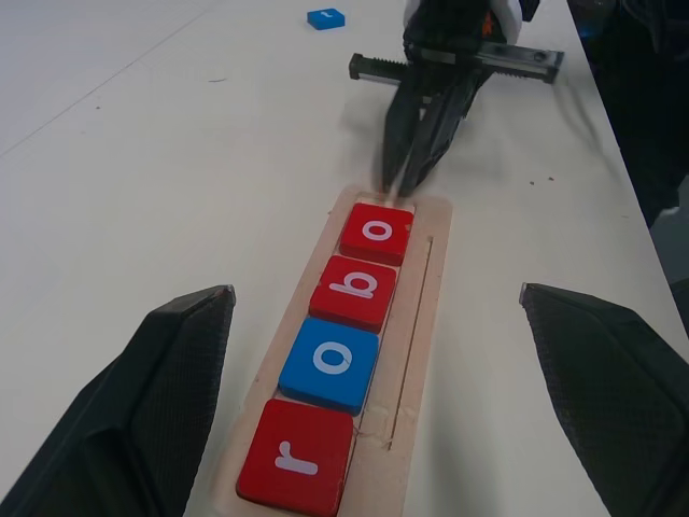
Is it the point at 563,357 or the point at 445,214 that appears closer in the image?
the point at 563,357

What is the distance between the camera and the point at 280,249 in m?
0.204

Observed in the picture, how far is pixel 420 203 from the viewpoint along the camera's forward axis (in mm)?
235

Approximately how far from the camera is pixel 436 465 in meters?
0.141

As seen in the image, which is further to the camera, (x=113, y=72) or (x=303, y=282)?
(x=113, y=72)

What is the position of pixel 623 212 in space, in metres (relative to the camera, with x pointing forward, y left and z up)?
(0.241, -0.160, 0.028)

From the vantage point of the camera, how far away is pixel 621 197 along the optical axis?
250 millimetres

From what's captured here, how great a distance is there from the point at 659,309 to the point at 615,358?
0.526ft

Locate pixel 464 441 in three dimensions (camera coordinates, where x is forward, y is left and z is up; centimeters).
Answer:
(14.8, -4.2, -6.4)

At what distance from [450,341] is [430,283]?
0.031 m

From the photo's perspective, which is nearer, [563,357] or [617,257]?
[563,357]

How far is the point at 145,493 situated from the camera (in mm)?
63

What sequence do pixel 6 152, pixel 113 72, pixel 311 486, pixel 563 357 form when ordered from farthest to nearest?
pixel 113 72
pixel 6 152
pixel 311 486
pixel 563 357

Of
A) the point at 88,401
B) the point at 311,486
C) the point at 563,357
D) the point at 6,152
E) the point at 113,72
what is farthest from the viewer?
the point at 113,72

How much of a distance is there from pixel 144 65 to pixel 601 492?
0.418m

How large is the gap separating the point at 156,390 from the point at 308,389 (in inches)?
3.32

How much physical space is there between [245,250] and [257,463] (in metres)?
0.104

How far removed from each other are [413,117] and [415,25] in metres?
0.050

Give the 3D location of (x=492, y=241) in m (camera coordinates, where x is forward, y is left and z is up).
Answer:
(0.216, -0.075, 0.010)

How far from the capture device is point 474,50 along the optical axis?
0.227m

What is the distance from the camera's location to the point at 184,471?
0.237 ft

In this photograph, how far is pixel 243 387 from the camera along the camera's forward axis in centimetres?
15.8

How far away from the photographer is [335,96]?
12.51 inches
